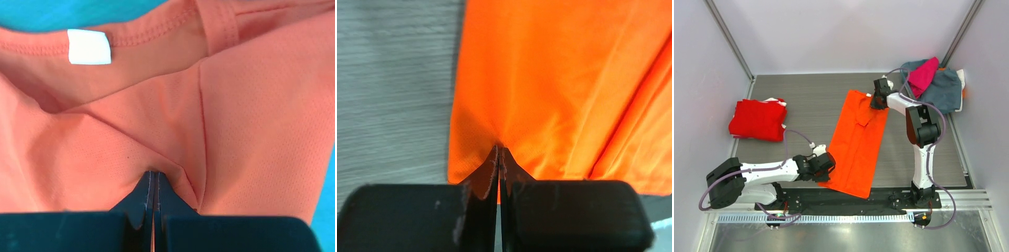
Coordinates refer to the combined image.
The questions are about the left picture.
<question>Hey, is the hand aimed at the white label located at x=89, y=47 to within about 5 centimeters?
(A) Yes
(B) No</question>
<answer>B</answer>
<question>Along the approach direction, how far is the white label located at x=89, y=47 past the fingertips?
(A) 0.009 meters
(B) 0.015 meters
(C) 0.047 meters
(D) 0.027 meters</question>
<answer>C</answer>
